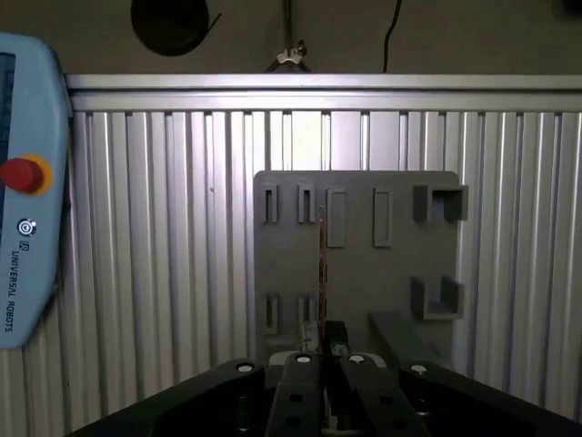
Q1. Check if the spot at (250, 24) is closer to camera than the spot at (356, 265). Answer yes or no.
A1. no

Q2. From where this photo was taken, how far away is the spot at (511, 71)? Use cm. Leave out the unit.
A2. 118

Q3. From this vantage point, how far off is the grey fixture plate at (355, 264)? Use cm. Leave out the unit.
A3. 36

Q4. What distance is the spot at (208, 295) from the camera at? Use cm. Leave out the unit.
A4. 37

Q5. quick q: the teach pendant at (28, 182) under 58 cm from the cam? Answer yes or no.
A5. yes

